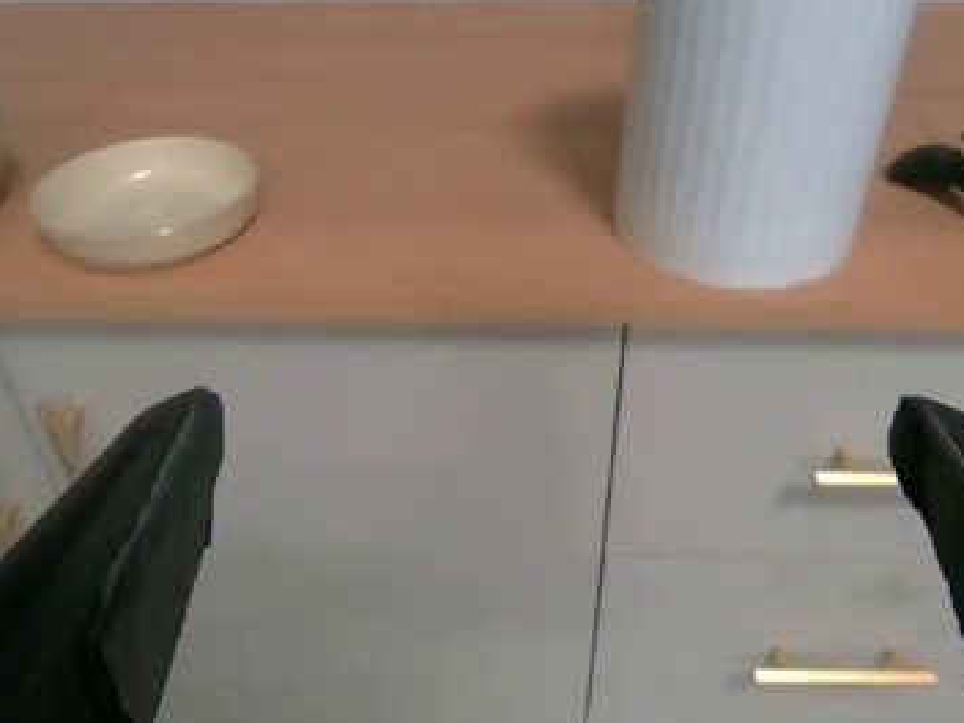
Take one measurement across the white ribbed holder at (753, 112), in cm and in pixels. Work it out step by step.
Actual size: about 12.8 cm
Edge pixels: (628, 100), (884, 125)
Size in the image = sqrt((884 - 628)^2 + (125 - 100)^2) = 257 px
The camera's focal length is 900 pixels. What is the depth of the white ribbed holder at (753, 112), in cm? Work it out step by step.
Distance = focal length * actual size / size in the image = 900 * 12.8 / 257 = 44.8 cm
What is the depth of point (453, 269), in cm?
49.3
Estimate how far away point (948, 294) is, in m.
0.486
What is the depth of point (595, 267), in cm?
49.6
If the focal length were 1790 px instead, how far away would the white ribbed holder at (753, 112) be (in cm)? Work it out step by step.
Distance = focal length * actual size / size in the image = 1790 * 12.8 / 257 = 89.2 cm
